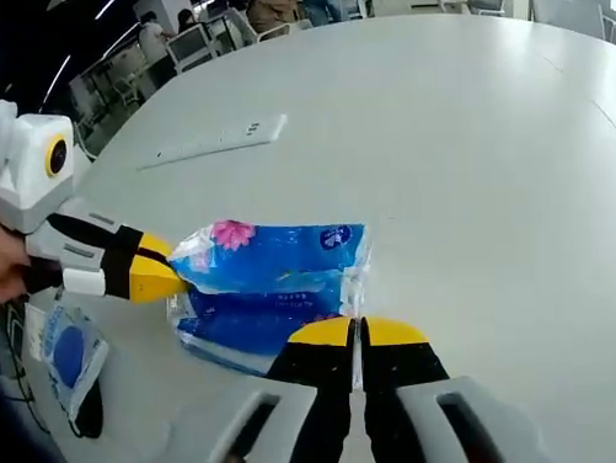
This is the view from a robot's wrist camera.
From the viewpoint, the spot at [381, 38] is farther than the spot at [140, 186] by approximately 2.3 inches.
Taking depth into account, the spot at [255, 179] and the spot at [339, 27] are 22.8 inches apart.
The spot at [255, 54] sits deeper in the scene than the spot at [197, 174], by 11.1 inches.
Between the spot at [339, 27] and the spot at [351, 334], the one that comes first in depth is the spot at [351, 334].
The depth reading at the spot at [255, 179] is 9.7 inches.
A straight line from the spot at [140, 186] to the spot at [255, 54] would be 18.9 inches long.
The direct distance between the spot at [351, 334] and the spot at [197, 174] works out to 10.6 inches.
